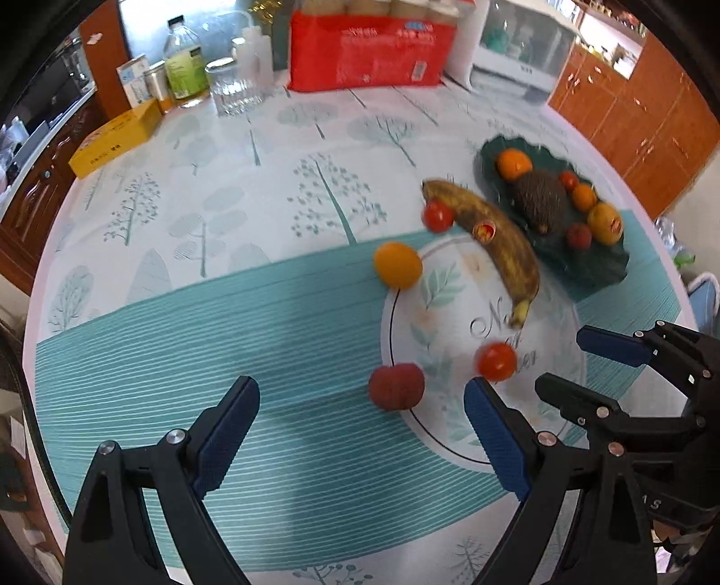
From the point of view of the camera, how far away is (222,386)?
170 millimetres

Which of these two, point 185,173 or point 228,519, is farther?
point 185,173

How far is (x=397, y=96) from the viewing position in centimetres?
35.5

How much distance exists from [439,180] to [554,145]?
37.3 cm

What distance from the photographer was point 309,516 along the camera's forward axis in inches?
5.47

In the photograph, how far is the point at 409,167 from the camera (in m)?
0.271

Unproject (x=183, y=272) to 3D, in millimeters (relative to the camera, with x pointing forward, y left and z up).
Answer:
(202, 149, 28)

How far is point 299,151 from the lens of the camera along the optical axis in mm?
272

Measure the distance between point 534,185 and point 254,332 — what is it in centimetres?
28.0

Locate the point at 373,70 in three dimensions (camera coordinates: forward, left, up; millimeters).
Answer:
(328, -24, 379)

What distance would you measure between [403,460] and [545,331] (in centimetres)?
16.2

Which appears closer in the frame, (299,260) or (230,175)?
(299,260)

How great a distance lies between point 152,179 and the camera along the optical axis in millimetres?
251

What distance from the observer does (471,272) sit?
220mm

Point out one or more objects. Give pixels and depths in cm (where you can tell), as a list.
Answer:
- yellow box [115,140]
- dark red fruit [396,386]: 15.0 cm
- drinking glass [234,88]
- red package [365,54]

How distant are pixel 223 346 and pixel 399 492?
158mm

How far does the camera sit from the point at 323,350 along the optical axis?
18.6 cm

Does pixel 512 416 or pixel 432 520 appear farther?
pixel 432 520
